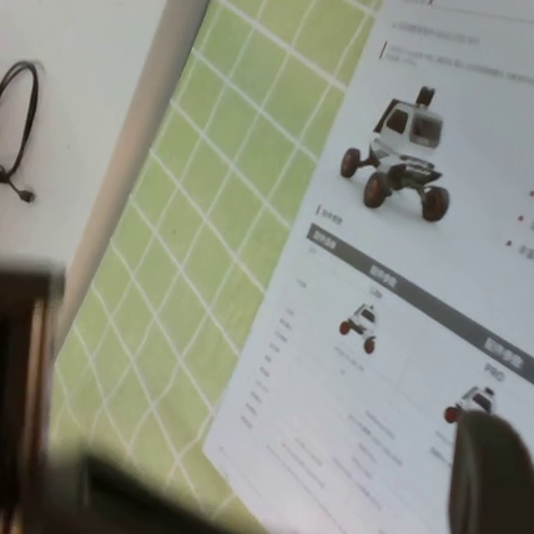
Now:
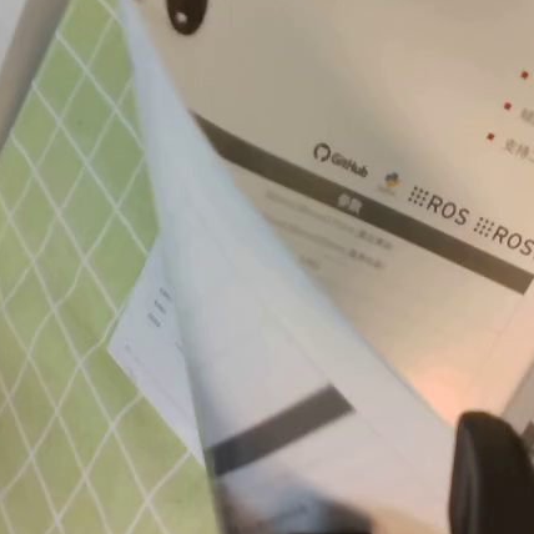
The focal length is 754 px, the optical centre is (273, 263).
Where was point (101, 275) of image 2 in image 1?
[196, 374]
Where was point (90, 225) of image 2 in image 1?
[184, 327]
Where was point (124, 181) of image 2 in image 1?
[215, 286]
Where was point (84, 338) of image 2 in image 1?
[181, 435]
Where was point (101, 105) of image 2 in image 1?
[193, 215]
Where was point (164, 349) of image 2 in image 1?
[256, 448]
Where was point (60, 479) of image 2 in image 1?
out of view
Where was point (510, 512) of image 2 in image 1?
on the gripper
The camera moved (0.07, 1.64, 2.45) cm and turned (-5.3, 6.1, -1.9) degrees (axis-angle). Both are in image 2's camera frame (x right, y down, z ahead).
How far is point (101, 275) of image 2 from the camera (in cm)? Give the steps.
In image 1: (196, 374)
Lens distortion: small
With the camera's turn undone = (196, 374) rotated by (5.3, -6.1, 1.9) degrees = (112, 301)
Parallax in y = 301 - 275 = 26 px
Pixels from centre = 301 - 263 = 38 px
Depth = (focal length * move down - pixels from centre * move ahead) / parallax = (754 * 1.64 - 38 * 2.45) / 26 = (1236.56 - 93.1) / 26 = 1143.46 / 26 = 44.0 cm
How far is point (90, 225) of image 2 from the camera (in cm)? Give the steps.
In image 1: (184, 327)
Lens distortion: small
With the camera's turn undone = (184, 327) rotated by (5.3, -6.1, 1.9) degrees = (101, 253)
Parallax in y = 253 - 225 = 28 px
Pixels from centre = 253 - 263 = -10 px
Depth = (focal length * move down - pixels from centre * move ahead) / parallax = (754 * 1.64 - (-10) * 2.45) / 28 = (1236.56 - (-24.5)) / 28 = 1261.06 / 28 = 45.0 cm
